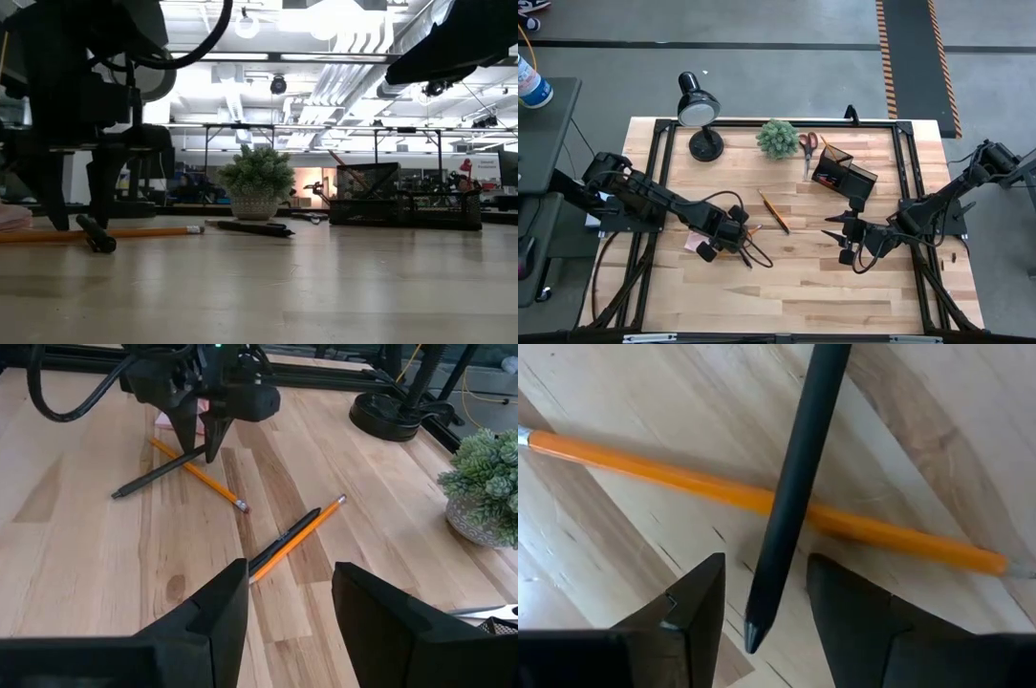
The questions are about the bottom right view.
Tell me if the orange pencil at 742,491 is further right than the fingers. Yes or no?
No.
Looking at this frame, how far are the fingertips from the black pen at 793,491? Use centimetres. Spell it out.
Three centimetres.
